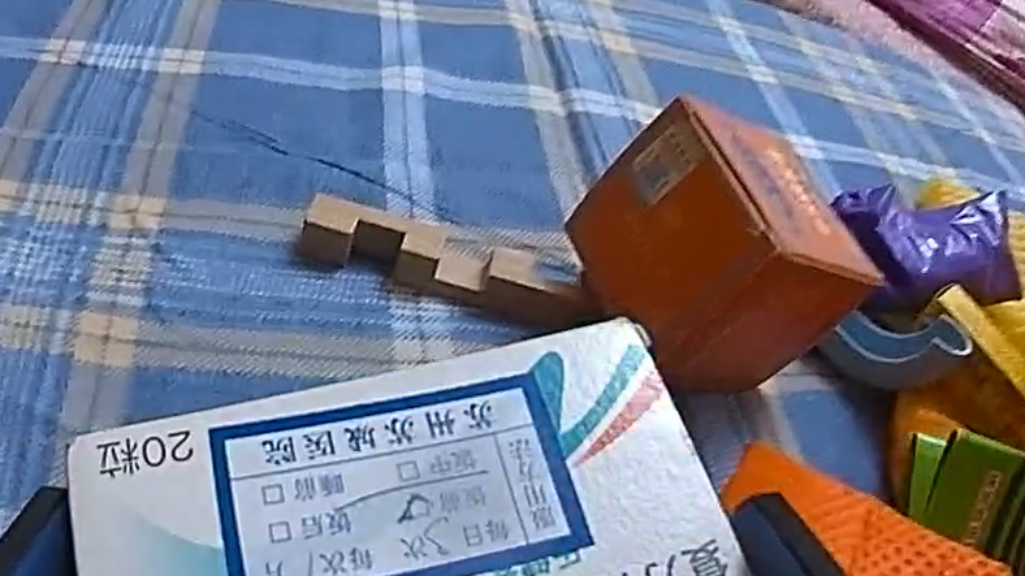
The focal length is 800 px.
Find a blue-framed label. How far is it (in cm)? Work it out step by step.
Pixel: (453, 483)
Endpoints: (220, 526), (565, 461)
Size in the image = √((565 - 220)² + (526 - 461)²) = 351 px
Actual size ≈ 4.7 cm
Distance from the camera = focal length × actual size / size in the image = 800 × 4.7 / 351 = 10.7 cm
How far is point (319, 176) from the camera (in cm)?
20.3
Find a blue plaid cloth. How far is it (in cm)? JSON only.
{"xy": [12, 213], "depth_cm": 17.4}
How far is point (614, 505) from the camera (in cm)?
10.4
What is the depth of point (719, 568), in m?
0.098
